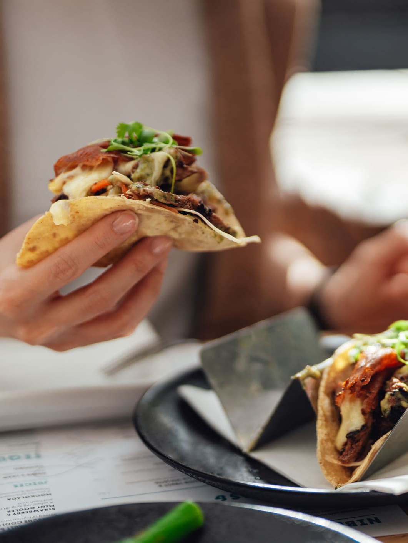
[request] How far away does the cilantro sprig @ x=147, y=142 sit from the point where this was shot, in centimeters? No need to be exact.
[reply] 47 centimeters
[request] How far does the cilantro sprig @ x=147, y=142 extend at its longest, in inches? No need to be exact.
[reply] 2 inches
